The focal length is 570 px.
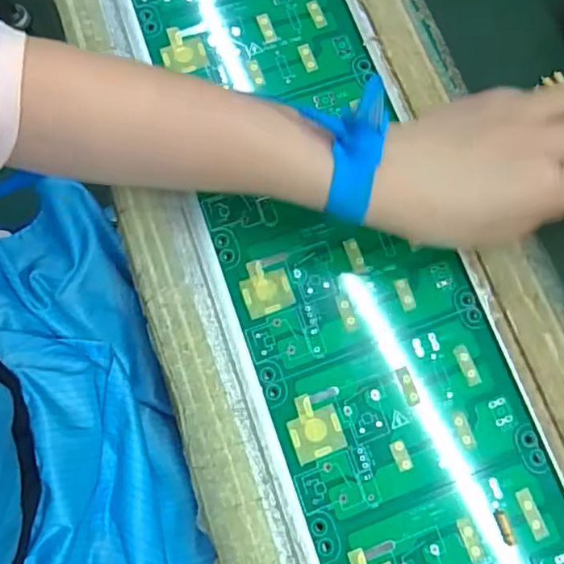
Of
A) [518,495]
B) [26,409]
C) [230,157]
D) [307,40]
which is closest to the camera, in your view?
[230,157]

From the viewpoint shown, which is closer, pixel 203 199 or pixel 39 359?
pixel 203 199

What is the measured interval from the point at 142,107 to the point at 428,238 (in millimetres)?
156

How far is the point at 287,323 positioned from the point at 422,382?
0.086 metres

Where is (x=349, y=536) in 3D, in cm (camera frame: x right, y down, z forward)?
(3.7, 13.6, 31.6)

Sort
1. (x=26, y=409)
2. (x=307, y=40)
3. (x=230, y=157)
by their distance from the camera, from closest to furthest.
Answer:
(x=230, y=157), (x=307, y=40), (x=26, y=409)

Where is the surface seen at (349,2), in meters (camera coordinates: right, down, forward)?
(0.047, -0.193, 0.374)

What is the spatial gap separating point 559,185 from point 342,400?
0.165 meters

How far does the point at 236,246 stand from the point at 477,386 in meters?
0.164

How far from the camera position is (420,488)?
0.319 m

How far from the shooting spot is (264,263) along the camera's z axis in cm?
34.5

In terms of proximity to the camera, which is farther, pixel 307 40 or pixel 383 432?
pixel 307 40

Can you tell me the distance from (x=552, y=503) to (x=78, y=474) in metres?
0.308

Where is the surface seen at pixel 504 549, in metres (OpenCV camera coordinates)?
(0.120, 0.143, 0.311)

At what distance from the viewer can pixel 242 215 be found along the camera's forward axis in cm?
35.1

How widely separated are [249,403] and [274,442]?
0.99 inches

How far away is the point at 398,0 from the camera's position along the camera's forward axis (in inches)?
14.31

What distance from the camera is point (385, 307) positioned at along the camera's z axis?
0.338 meters

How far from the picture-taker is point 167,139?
0.910 feet

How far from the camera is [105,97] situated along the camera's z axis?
0.274m

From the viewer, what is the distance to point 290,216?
1.143 ft

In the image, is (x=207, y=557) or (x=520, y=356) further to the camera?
(x=207, y=557)

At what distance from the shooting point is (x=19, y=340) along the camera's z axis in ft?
1.433
